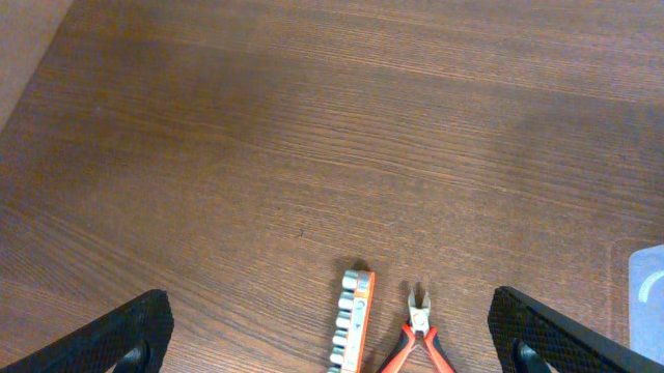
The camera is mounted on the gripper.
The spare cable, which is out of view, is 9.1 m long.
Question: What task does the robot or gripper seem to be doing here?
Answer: It seems to be moving in to pick up one of the items on the table.

Question: In this picture, how far from the camera is the spot at (188, 353) (cm)?
Answer: Approximately 27.3 centimeters.

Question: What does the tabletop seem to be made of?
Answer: Dark brown wood

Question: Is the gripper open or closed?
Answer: The gripper is open, with its two dark fingers wide apart.

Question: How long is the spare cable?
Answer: 9.1 m

Question: The spot at (236, 133) nearer to the lens than the cutters at (419, 320)? Answer yes or no.
Answer: No.

Question: So how far away from us is the spot at (105, 109) in this picture (cm)?
Answer: Approximately 36.3 centimeters.

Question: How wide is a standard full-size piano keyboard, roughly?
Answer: About 1.2 metres

